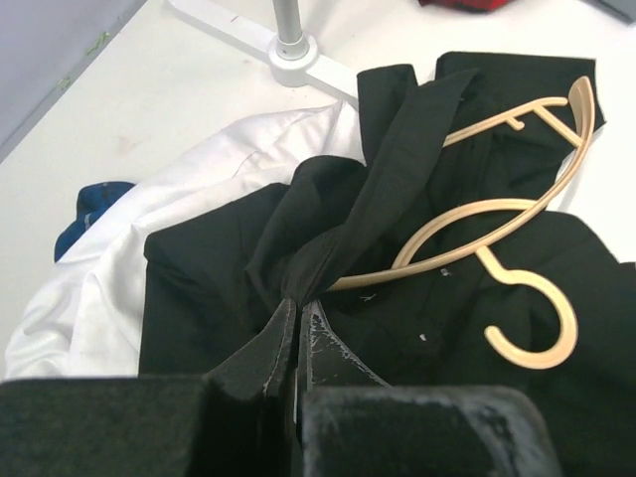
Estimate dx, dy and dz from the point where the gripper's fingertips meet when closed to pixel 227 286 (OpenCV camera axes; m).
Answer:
(-0.056, 0.005, 0.110)

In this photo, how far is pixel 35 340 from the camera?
28.6cm

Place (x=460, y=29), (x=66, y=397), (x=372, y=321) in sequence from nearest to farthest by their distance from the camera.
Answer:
(x=66, y=397), (x=372, y=321), (x=460, y=29)

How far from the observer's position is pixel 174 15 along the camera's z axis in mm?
481

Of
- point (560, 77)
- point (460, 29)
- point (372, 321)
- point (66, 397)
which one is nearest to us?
point (66, 397)

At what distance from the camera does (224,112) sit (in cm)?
43.7

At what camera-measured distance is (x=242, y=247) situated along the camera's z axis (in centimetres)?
26.9

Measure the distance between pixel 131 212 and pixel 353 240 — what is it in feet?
0.755

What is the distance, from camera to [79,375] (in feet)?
0.899

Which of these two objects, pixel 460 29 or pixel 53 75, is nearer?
pixel 460 29

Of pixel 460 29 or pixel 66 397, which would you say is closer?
pixel 66 397

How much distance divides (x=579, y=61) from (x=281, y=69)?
0.314m

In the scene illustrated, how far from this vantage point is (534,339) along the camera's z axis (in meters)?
0.270

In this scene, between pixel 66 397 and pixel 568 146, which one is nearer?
pixel 66 397

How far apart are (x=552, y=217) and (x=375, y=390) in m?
0.319

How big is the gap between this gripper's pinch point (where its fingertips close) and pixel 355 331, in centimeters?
12.8

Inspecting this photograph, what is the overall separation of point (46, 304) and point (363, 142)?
0.288 metres

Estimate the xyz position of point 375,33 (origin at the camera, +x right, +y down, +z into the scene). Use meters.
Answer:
(0.061, -0.242, 0.445)

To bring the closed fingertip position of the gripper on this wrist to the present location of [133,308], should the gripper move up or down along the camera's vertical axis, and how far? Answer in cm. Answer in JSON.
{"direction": "down", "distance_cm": 2.5}

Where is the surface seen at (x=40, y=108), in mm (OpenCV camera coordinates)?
(-351, -165, 474)

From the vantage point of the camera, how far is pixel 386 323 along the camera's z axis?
276mm

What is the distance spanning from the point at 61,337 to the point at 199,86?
0.998 feet

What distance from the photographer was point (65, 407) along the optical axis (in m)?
0.031

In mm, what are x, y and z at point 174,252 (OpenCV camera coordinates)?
(-105, 8, 272)

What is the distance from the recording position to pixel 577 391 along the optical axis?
265 mm

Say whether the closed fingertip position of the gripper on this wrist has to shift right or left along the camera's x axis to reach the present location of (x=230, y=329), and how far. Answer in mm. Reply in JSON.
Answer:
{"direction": "left", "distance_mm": 55}

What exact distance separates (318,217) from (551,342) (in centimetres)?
18.2
